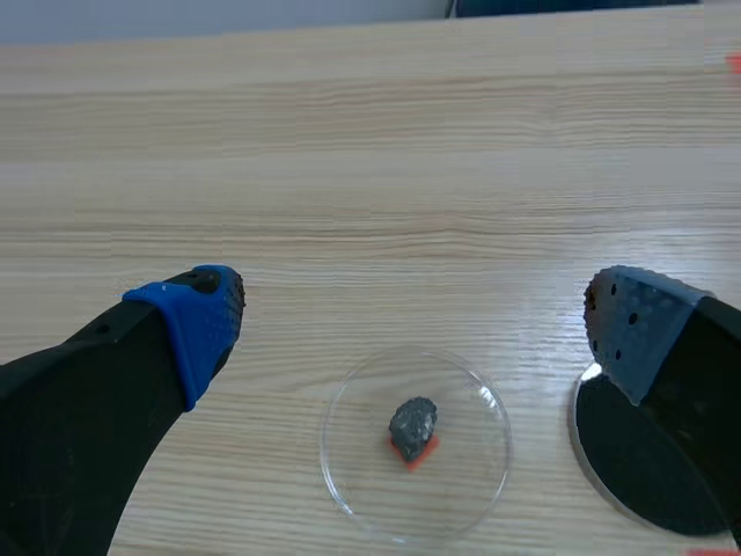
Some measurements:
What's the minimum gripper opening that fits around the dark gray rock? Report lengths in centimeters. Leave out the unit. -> 1.9
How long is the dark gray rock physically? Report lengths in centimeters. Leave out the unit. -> 2.7
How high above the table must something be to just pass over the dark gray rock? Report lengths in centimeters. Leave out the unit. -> 2.2
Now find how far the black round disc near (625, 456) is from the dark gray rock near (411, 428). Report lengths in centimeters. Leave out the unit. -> 10.0
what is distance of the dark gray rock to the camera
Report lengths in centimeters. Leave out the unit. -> 20.9
